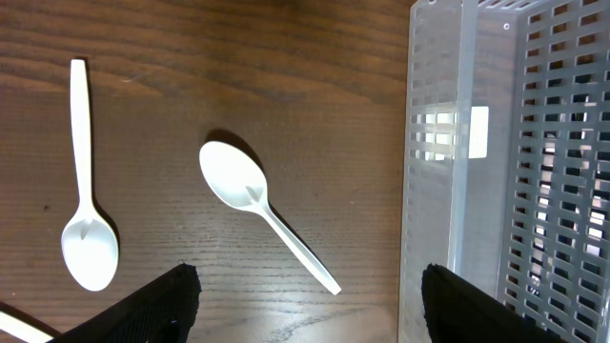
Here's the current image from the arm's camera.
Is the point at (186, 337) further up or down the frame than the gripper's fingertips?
In the frame, the point at (186, 337) appears further down.
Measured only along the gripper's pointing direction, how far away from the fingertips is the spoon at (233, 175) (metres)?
0.139 metres.
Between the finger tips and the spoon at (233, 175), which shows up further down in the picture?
The finger tips are further down in the picture.
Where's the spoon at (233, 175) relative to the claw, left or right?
Left, judging by the image.
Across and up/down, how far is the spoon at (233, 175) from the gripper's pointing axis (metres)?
Move the gripper 0.055 metres to the left and 0.034 metres down.
